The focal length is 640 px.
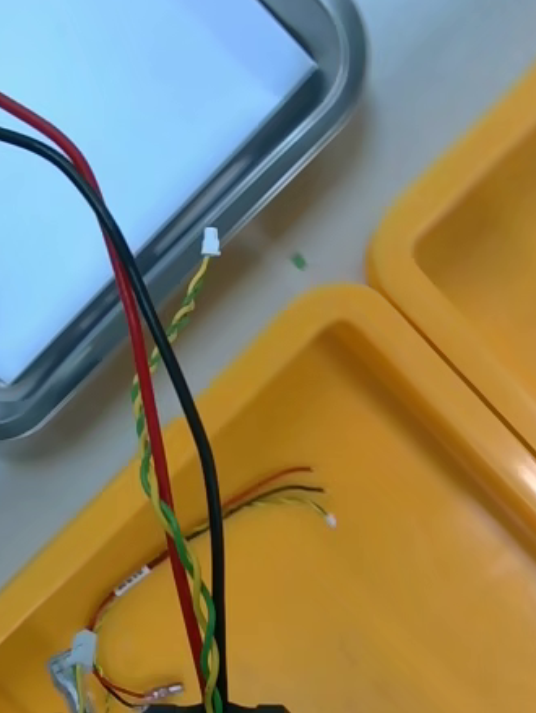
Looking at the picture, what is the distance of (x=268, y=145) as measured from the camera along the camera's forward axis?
300 millimetres

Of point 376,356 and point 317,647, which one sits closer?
point 376,356

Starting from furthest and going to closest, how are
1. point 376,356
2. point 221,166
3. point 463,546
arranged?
1. point 463,546
2. point 221,166
3. point 376,356

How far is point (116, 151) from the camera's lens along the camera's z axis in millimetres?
305

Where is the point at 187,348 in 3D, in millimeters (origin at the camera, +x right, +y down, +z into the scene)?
(-40, -4, 319)

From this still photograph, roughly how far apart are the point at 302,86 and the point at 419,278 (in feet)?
0.368

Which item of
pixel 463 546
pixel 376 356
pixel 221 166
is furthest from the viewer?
pixel 463 546

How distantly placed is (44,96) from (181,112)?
65 mm

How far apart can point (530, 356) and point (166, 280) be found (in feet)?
0.580

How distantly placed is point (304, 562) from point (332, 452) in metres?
0.060

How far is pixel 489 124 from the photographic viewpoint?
24.4cm

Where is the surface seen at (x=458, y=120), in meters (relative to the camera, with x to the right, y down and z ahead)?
(0.087, -0.107, 0.311)

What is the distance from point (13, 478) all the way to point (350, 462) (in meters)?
0.175

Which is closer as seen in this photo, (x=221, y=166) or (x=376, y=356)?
(x=376, y=356)

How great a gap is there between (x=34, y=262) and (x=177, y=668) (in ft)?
0.737

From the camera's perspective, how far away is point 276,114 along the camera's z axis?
0.992ft

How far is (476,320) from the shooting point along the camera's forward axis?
0.316 meters

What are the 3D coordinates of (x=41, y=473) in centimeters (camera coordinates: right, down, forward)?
(-11.9, 6.1, 32.4)

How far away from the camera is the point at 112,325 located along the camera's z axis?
0.293 m

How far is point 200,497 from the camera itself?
1.053 ft

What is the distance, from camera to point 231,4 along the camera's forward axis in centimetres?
29.9

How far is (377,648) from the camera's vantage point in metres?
0.331

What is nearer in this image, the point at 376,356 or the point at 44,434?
the point at 376,356
